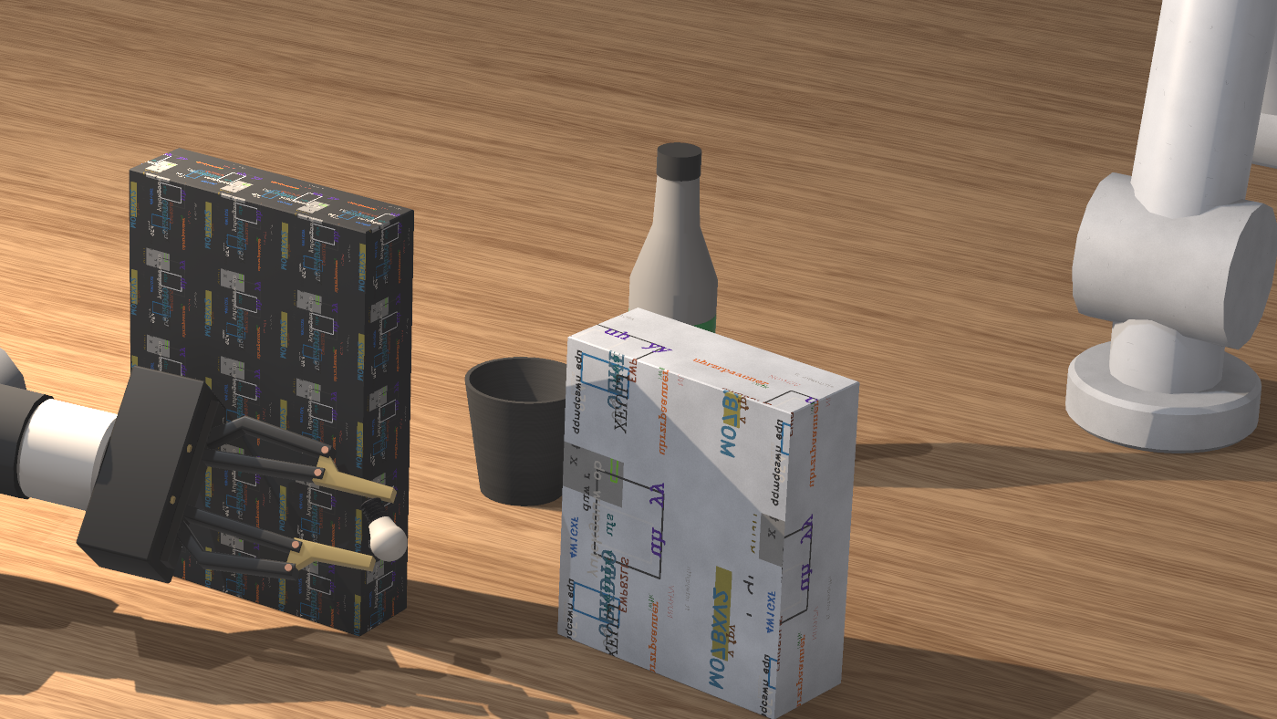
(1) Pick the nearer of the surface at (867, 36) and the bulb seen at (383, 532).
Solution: The bulb seen at (383, 532) is closer to the camera.
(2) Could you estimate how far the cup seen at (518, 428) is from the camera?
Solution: The camera is 9.5 ft from the cup seen at (518, 428).
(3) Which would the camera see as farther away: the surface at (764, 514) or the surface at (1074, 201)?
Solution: The surface at (1074, 201), by depth.
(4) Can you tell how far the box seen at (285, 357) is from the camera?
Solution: That's 8.8 ft.
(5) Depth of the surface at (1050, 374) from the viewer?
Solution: I'd say 10.4 ft.
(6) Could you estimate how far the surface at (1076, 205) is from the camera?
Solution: 11.5 ft, roughly.
